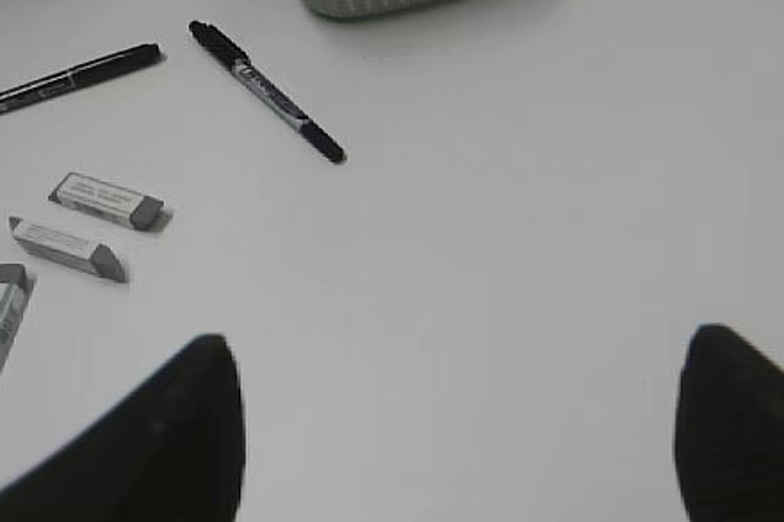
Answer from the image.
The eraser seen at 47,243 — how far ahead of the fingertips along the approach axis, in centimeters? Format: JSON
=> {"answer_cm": 27.6}
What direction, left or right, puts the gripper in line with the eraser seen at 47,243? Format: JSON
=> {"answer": "left"}
